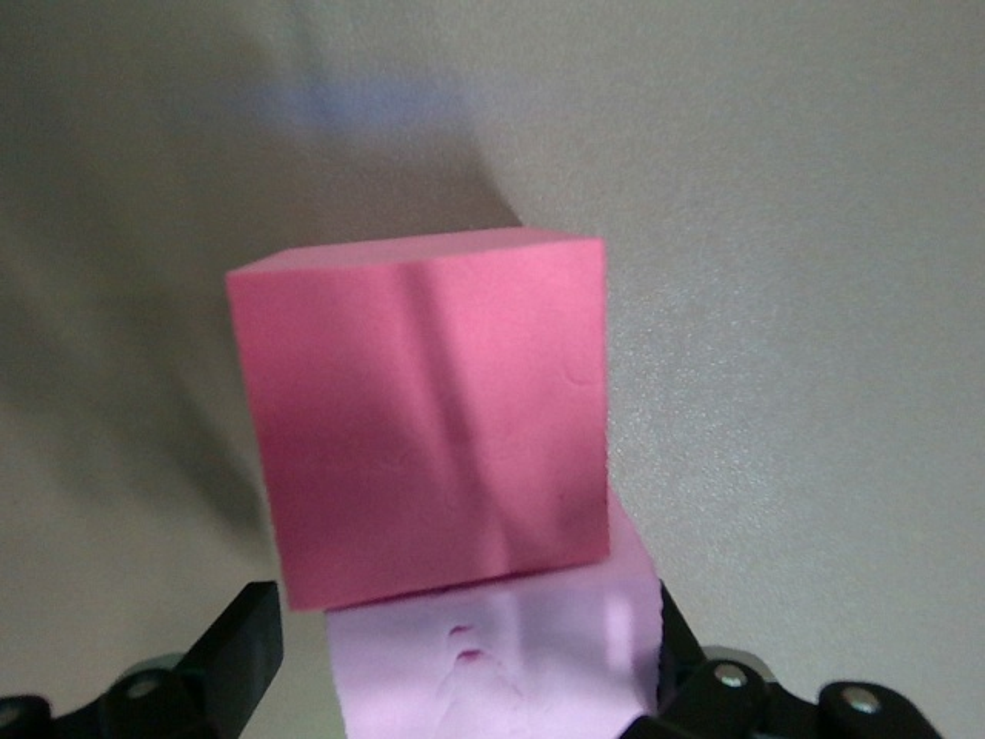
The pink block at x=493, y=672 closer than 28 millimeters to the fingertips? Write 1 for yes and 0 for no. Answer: 0
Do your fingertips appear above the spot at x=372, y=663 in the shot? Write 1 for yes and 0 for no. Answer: 1
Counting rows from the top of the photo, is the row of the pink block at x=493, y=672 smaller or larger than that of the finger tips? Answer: larger
